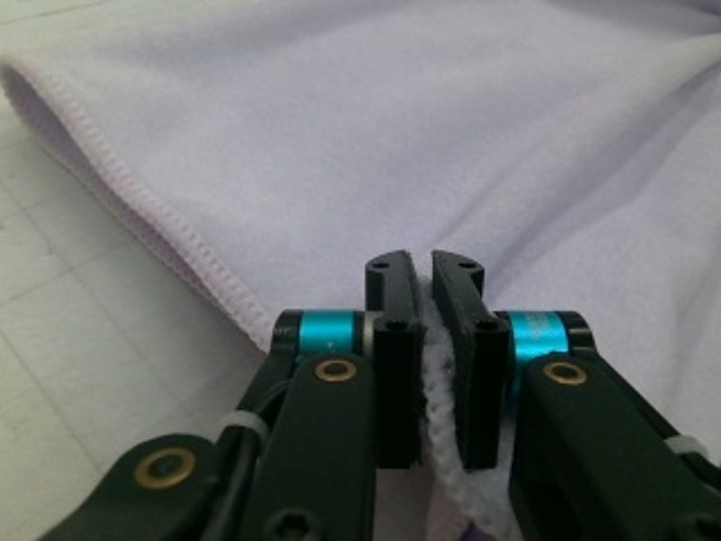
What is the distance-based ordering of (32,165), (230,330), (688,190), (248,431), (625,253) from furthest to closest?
(688,190) → (625,253) → (32,165) → (230,330) → (248,431)

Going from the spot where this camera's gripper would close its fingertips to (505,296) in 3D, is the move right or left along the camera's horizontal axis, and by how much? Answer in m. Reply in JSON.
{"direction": "right", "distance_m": 0.031}

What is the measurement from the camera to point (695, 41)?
24.5 centimetres

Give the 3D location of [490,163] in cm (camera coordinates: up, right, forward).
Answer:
(3.8, 4.7, 17.4)

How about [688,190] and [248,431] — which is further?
[688,190]

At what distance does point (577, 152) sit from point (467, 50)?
0.069 meters

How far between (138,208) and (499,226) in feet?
0.334

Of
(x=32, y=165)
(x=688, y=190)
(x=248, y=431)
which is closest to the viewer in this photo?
(x=248, y=431)

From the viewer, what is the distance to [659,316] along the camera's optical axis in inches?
6.07

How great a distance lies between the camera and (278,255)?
0.122m

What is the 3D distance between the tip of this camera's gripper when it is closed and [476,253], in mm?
39

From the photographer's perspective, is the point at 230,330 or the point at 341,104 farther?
the point at 341,104

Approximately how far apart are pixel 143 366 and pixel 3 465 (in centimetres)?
3.2

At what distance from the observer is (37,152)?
14.4 cm

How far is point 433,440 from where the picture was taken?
0.273 feet

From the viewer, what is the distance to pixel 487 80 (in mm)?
198

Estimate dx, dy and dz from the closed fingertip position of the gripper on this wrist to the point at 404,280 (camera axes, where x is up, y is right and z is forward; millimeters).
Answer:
(6, -4, -21)

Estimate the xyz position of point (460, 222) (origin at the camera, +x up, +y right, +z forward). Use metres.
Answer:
(0.016, 0.032, 0.156)

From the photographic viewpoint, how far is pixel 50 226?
13.3cm

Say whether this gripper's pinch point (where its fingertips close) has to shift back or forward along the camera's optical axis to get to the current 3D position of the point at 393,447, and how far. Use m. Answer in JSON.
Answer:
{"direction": "back", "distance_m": 0.032}

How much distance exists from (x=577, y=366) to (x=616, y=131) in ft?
0.511

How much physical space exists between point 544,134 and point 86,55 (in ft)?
0.513

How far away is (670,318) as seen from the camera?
155 millimetres

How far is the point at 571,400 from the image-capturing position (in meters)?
0.065

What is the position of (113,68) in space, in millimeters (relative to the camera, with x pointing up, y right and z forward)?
(60, -73, 146)

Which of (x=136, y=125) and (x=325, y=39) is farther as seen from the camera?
(x=325, y=39)

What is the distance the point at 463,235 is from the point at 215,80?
0.100 meters
